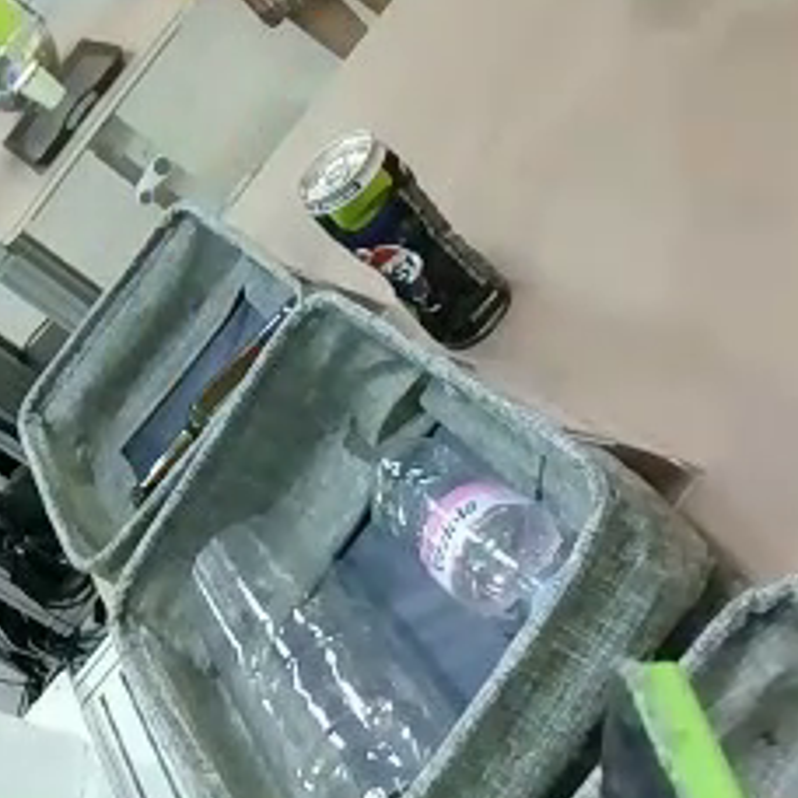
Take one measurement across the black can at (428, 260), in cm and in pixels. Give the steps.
Actual size ≈ 14.2 cm
Endpoints: (322, 154), (495, 327)
Size in pixels = √((495 − 322)² + (327 − 154)²) = 245 px
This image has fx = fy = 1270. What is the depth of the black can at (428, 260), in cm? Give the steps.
Depth = focal length × actual size / size in pixels = 1270 × 14.2 / 245 = 73.6 cm
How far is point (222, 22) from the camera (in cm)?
238.4
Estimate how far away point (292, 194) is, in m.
1.038
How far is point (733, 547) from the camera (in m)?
0.496
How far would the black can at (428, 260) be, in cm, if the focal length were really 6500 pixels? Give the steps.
Depth = focal length × actual size / size in pixels = 6500 × 14.2 / 245 = 376.7 cm
